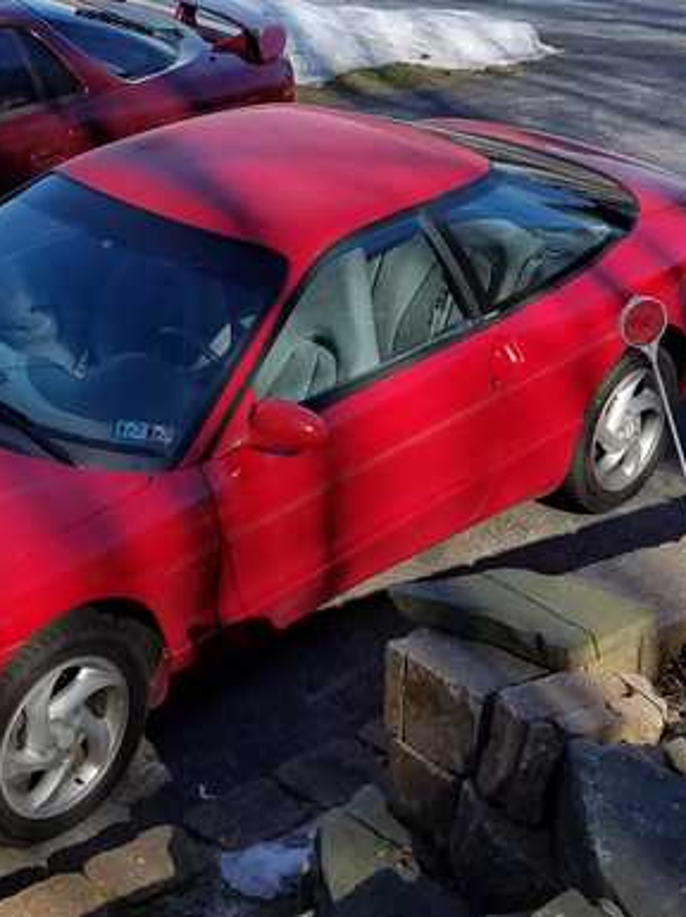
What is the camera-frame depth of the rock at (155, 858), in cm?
429.3
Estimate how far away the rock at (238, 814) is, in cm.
466.4
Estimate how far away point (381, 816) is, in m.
3.991
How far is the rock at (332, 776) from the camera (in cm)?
482.2
